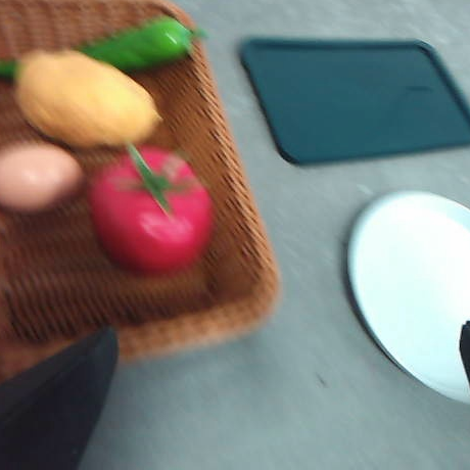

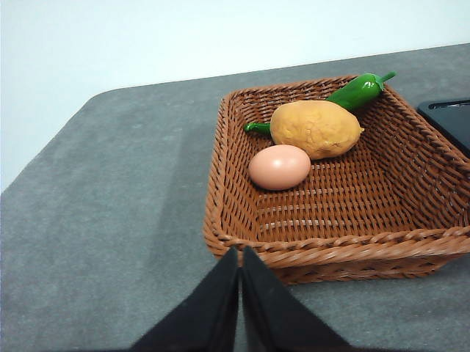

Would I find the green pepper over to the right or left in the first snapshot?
left
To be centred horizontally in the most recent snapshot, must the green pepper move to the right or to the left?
left
